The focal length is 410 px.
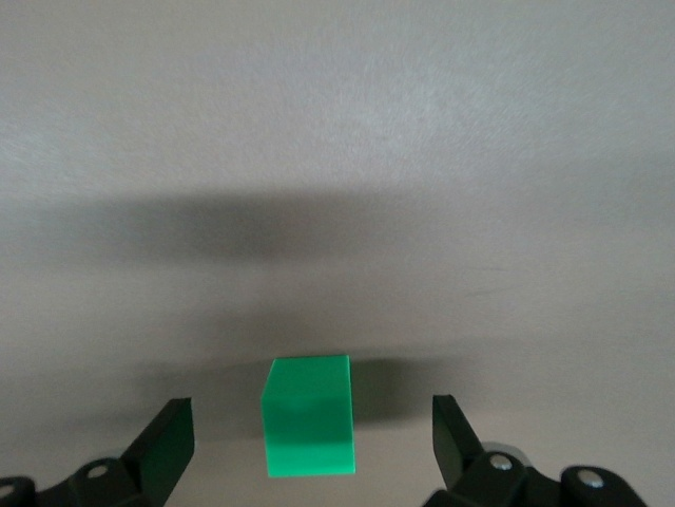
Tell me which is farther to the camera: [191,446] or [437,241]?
[437,241]

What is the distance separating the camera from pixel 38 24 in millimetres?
156

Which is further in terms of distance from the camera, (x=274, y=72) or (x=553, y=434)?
(x=553, y=434)

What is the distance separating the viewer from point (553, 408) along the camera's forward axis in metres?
0.189

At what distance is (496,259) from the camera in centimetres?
17.4

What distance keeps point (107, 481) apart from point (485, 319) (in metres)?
0.148

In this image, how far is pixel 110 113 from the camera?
0.163 m

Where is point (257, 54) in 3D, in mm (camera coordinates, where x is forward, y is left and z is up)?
(158, 32, 78)

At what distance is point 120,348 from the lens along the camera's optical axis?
0.604 ft

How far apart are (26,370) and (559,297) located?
243mm

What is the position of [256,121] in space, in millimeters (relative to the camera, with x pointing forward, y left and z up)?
(163, 33, 53)

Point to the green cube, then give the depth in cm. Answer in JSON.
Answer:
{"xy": [309, 416], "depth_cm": 14.8}

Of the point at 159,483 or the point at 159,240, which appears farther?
the point at 159,240

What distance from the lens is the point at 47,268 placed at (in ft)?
0.579

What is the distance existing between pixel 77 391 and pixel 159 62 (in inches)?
5.95

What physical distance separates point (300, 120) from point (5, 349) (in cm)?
16.8

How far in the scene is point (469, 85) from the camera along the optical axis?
0.160 metres

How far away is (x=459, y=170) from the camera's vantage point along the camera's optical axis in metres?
0.167
